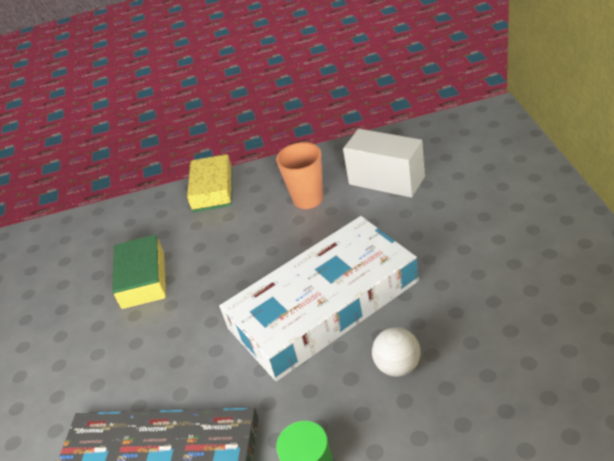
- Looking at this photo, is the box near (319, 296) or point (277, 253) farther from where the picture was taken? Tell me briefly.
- Point (277, 253) is the more distant one.
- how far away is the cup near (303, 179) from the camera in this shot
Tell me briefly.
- It's about 105.7 cm away.
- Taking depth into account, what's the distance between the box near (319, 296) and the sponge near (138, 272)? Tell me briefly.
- Just about 27.2 cm.
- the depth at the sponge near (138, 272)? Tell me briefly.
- 100.9 cm or so.
